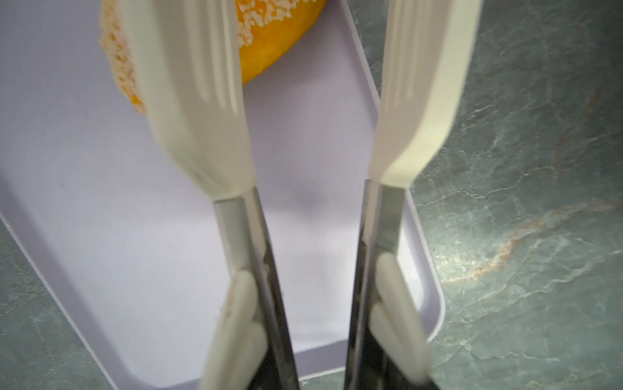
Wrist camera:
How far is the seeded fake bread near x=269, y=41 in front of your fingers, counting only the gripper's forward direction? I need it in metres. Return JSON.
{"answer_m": 0.050}
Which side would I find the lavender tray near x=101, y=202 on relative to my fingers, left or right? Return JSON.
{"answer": "left"}
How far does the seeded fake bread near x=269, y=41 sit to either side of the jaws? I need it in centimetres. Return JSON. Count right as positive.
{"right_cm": -1.8}
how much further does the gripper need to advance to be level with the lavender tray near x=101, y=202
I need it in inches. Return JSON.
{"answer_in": 3.1}
